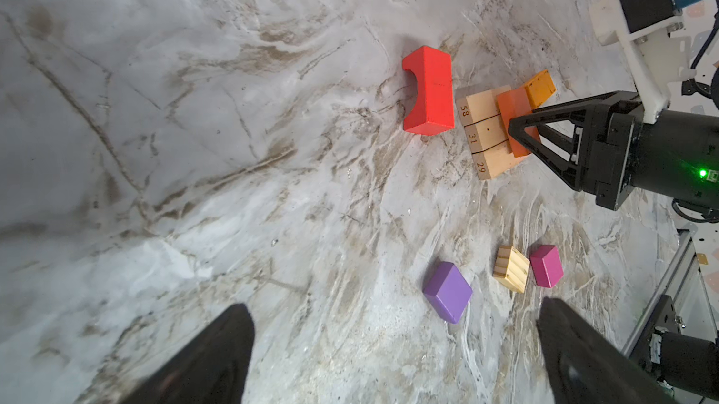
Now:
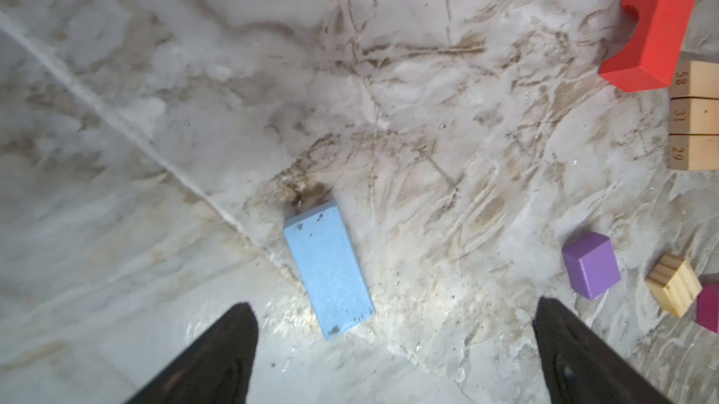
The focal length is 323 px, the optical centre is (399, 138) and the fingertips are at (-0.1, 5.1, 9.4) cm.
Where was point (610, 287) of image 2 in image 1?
[469, 299]
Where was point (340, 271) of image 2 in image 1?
out of view
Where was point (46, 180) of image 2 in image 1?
out of view
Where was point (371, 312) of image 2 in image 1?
out of view
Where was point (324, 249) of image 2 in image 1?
out of view
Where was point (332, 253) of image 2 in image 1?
out of view
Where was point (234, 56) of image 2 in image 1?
out of view
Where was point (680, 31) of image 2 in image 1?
[447, 83]
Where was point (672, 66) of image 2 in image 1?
[450, 112]
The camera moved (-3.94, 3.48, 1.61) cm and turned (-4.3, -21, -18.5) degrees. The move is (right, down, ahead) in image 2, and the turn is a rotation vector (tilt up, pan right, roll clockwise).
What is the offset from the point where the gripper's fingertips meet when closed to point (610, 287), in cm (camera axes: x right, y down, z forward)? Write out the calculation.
Match in image 1: (469, 299)
Lens distortion: small
Without the rotation = (469, 299) rotated by (4.3, 21, 18.5) degrees = (542, 323)
Parallax in x = 542 - 610 = -68 px
Pixels from centre = 542 - 399 = 143 px
Depth = (focal length * move right - pixels from centre * move ahead) / parallax = (323 * (-3.94) - 143 * 1.61) / (-68) = (-1272.62 - 230.23) / (-68) = -1502.85 / (-68) = 22.1 cm
Right of the camera ≈ 14.5 cm
Down from the camera ≈ 9.5 cm
From the fingertips = (right, down, depth) - fingertips = (14.5, 9.5, 22.1) - (-0.1, 5.1, 9.4) = (14.6, 4.4, 12.7) cm
Between the fingers? no
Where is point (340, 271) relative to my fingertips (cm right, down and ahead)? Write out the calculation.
Match in image 1: out of view, so can't triangulate
Estimated depth ≈ 16.8 cm
Right of the camera ≈ -3.0 cm
Down from the camera ≈ 6.5 cm
From the fingertips = (right, down, depth) - fingertips = (-3.0, 6.5, 16.8) - (-0.1, 5.1, 9.4) = (-2.9, 1.4, 7.4) cm
Between the fingers? no
